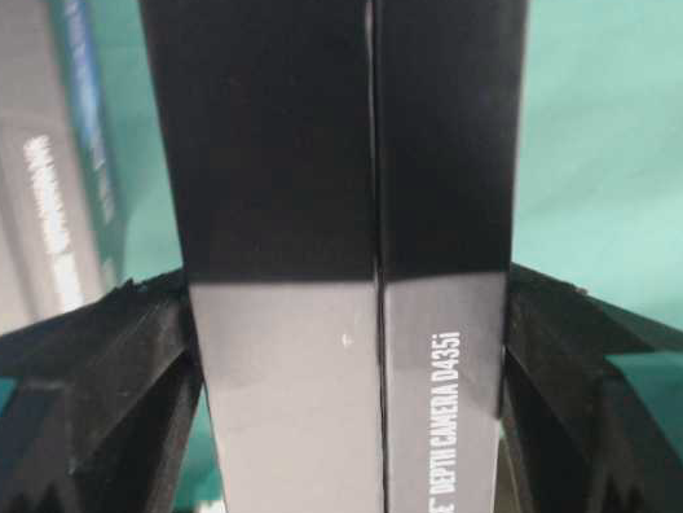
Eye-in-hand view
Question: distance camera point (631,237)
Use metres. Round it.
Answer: 0.41 metres

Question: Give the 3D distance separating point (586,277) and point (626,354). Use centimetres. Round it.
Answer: 32 centimetres

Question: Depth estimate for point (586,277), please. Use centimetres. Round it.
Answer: 42 centimetres

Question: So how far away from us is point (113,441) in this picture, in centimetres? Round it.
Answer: 13 centimetres

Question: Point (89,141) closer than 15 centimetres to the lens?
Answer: No

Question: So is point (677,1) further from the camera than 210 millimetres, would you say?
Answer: Yes

